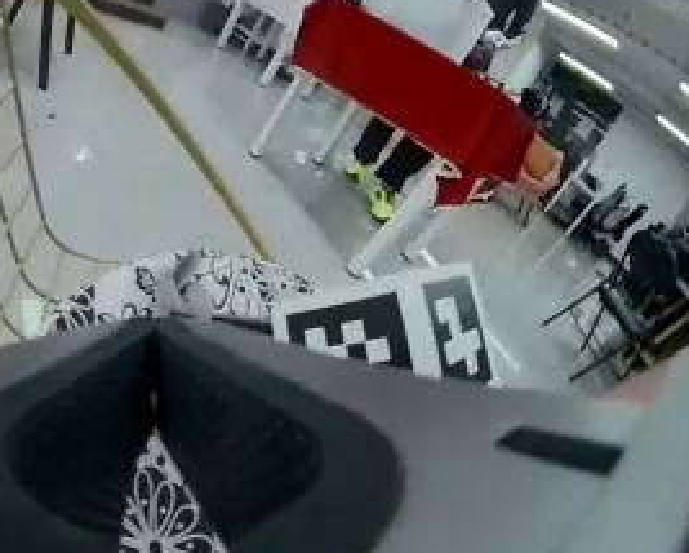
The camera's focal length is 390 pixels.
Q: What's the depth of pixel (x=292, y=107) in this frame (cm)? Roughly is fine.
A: Its depth is about 268 cm.
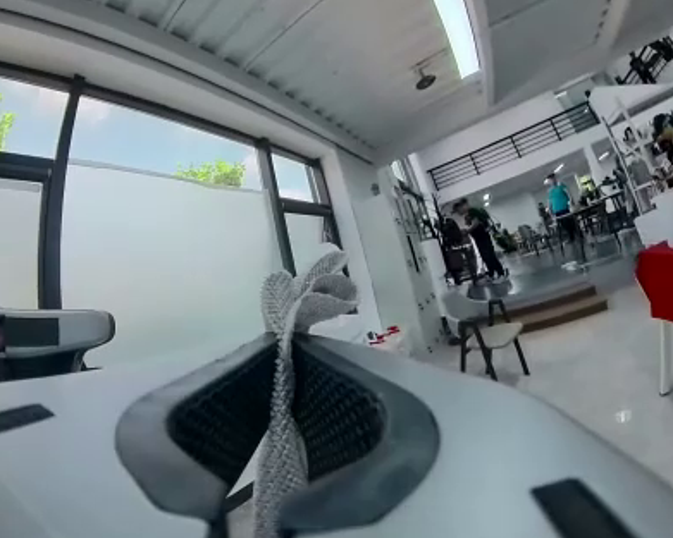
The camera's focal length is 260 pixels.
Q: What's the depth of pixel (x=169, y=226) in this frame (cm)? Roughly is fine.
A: Its depth is about 144 cm.
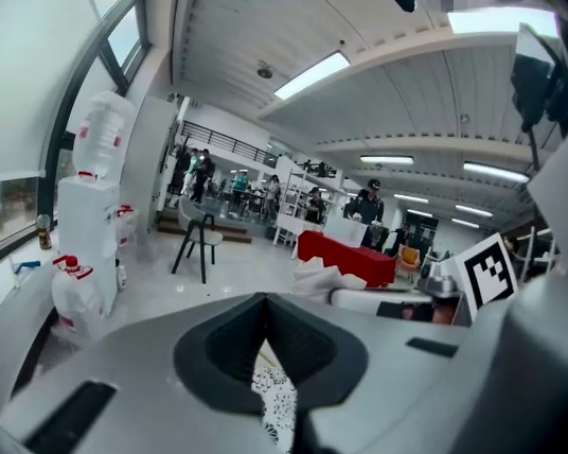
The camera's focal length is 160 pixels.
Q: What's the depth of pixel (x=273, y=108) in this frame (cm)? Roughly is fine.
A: Its depth is about 254 cm.
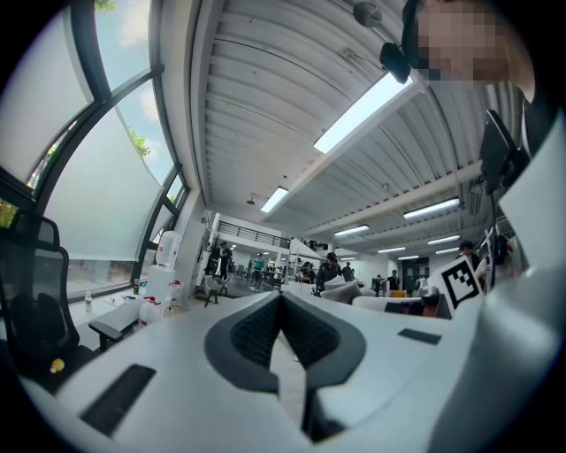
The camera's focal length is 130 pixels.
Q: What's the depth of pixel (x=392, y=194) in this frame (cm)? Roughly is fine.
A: Its depth is about 226 cm.
